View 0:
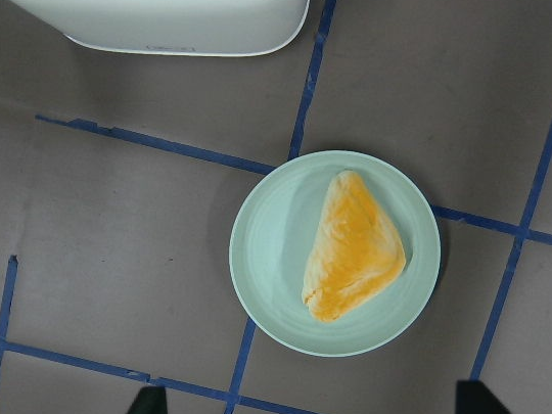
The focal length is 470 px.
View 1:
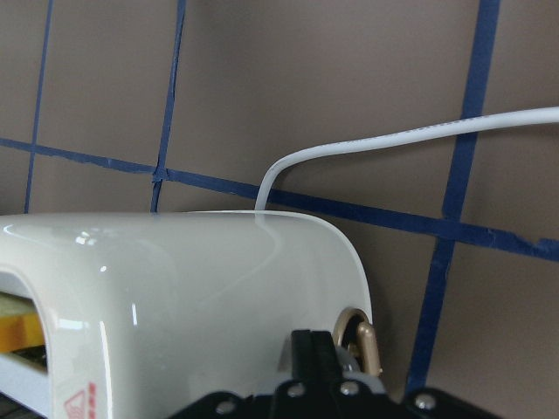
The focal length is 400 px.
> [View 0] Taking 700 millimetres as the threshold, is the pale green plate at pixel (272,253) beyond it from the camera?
No.
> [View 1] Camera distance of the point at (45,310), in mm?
130 millimetres.
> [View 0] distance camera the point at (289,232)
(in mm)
463 millimetres.
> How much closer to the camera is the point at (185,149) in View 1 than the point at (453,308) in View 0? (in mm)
143 millimetres.
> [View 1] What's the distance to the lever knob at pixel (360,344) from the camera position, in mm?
192 millimetres.
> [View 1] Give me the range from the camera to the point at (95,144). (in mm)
410 millimetres.
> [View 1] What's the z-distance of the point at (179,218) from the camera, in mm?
171 millimetres.
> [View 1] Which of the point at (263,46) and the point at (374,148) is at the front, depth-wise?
The point at (374,148).
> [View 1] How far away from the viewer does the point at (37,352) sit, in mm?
158 millimetres.
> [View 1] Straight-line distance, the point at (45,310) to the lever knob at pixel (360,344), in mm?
133 millimetres.
